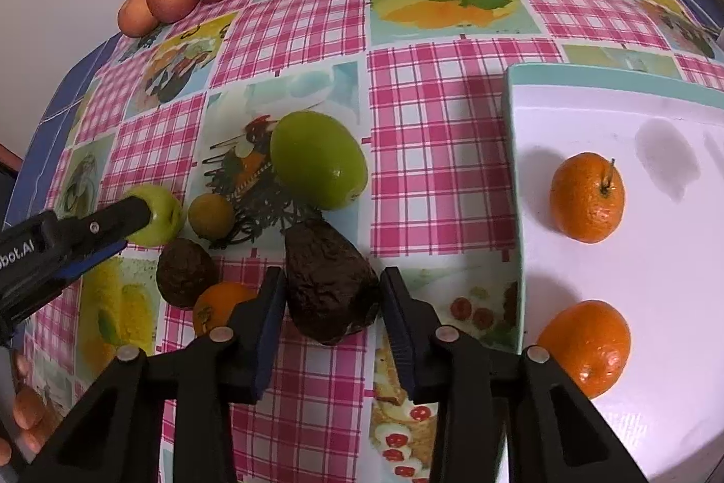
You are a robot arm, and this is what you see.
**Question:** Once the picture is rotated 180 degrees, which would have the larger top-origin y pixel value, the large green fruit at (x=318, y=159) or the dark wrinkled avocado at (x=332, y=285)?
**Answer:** the large green fruit

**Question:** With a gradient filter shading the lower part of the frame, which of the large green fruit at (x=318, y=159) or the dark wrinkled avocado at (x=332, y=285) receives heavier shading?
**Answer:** the dark wrinkled avocado

